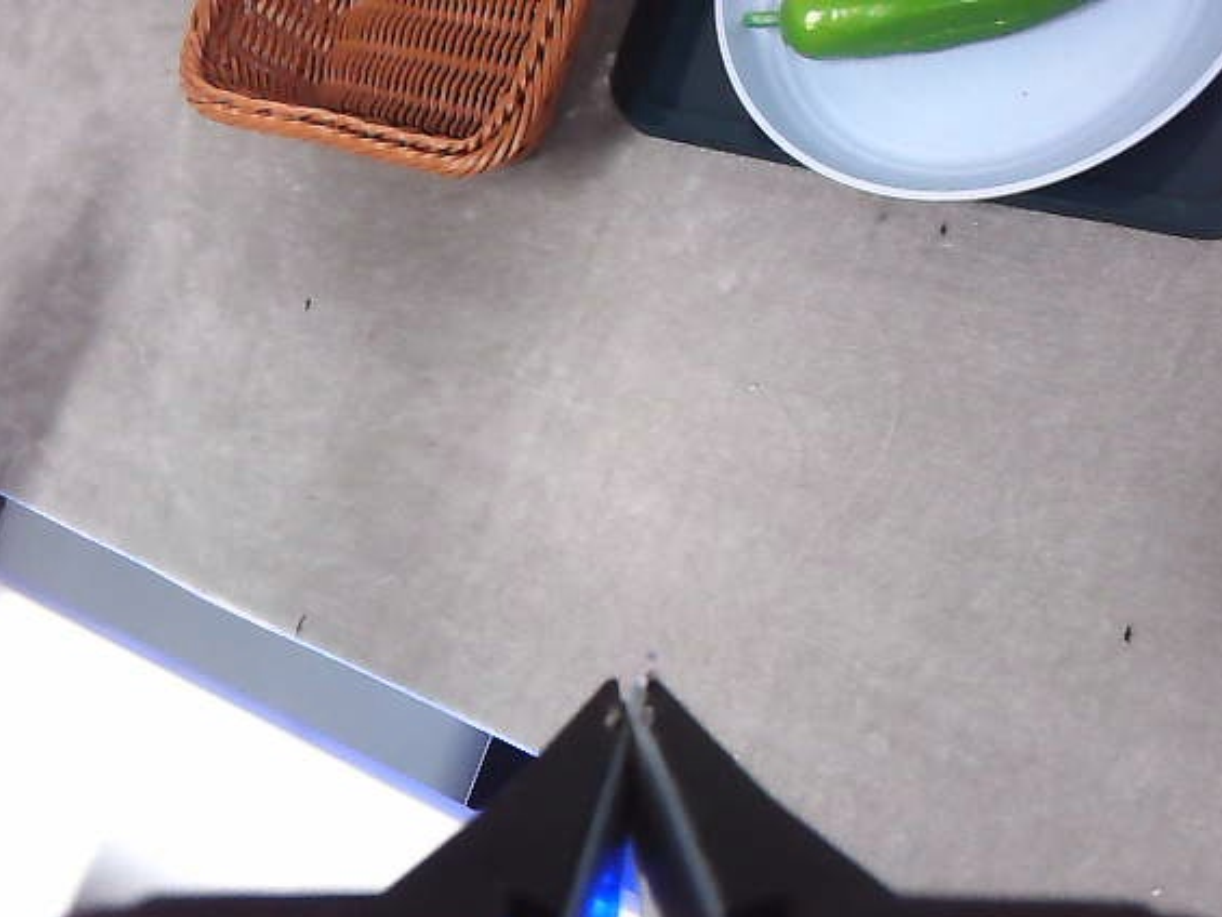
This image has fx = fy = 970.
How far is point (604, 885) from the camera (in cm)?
10.2
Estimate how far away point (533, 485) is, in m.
0.43
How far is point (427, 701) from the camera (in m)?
0.43
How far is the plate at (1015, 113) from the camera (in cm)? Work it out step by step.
Real size ≈ 15.7 cm
Edge pixels: (740, 100), (1192, 100)
Apparent size = 1192 - 740 = 452 px
Depth = focal length × real size / apparent size = 970 × 15.7 / 452 = 33.7 cm
